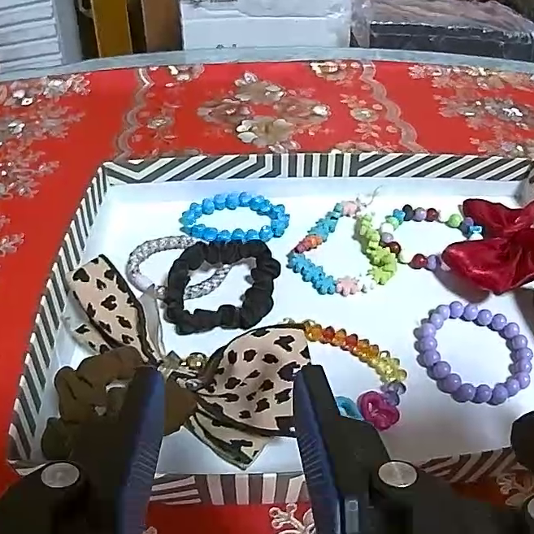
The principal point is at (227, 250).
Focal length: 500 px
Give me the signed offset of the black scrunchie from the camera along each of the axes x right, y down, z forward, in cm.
[-1.2, 0.1, 29.6]

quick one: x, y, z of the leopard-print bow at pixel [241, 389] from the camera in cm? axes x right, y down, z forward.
[0.5, 6.2, 22.0]

